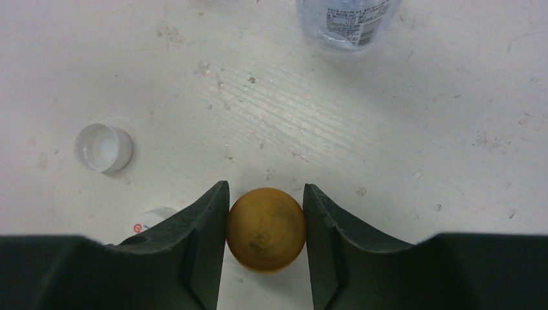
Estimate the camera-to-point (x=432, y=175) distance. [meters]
0.158m
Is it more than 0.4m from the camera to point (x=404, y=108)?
No
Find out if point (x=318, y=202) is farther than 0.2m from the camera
No
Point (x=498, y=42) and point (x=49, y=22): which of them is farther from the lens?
Point (x=49, y=22)
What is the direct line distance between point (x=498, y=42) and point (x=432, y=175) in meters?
0.085m
